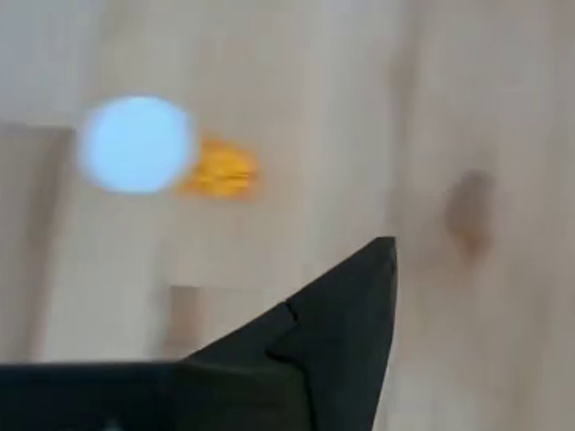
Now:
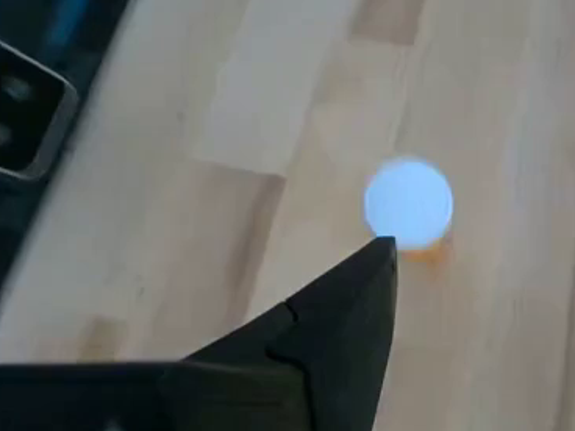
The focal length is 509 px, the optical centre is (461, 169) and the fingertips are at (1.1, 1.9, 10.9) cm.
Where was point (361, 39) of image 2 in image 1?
out of view
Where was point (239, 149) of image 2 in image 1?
[19, 101]
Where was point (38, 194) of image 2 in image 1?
out of view
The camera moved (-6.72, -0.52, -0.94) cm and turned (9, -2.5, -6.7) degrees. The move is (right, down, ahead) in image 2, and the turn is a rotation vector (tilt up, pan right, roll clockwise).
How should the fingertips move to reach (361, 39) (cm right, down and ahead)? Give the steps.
In image 1: out of view, so can't triangulate
Depth ≈ 23.2 cm
Right of the camera = (x − centre x) × depth ÷ focal length = (361 − 461) × 23.2 ÷ 509 = -4.6 cm
Down from the camera = (y − centre y) × depth ÷ focal length = (39 − 169) × 23.2 ÷ 509 = -5.9 cm
From the fingertips = (right, down, depth) − fingertips = (-4.6, -5.9, 23.2) − (1.1, 1.9, 10.9) = (-5.7, -7.8, 12.3) cm
If I closed now, would that point be between the fingertips? no
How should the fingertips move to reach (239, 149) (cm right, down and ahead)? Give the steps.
In image 1: (19, 101)
Lens distortion: small
Corrected for the turn = (19, 101) rotated by (-9, 2.5, 6.7) degrees = (69, 135)
Parallax in x = 69 − 239 = -170 px
Pixels from centre = 69 − 461 = -392 px
Depth = (focal length × move right − pixels from centre × move ahead) ÷ parallax = (509 × (-6.72) − (-392) × (-0.94)) ÷ (-170) = (-3420.48 − 368.48) ÷ (-170) = -3788.96 ÷ (-170) = 22.3 cm
Right of the camera = (x − centre x) × depth ÷ focal length = (239 − 461) × 22.3 ÷ 509 = -9.7 cm
Down from the camera = (y − centre y) × depth ÷ focal length = (149 − 169) × 22.3 ÷ 509 = -0.9 cm
From the fingertips = (right, down, depth) − fingertips = (-9.7, -0.9, 22.3) − (1.1, 1.9, 10.9) = (-10.8, -2.8, 11.4) cm
If I closed now, would that point be between the fingertips? no
